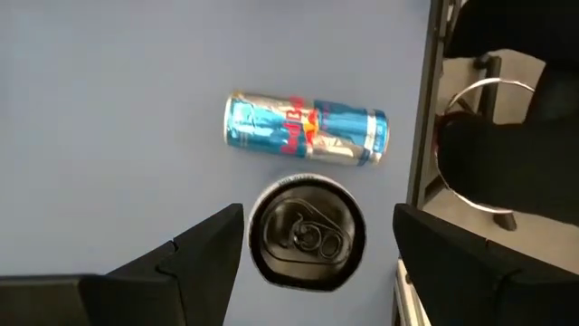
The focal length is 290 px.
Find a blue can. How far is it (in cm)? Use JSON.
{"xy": [322, 130], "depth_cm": 24.3}
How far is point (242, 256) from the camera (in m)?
0.29
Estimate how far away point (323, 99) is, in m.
0.29
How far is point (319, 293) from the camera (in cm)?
29.9
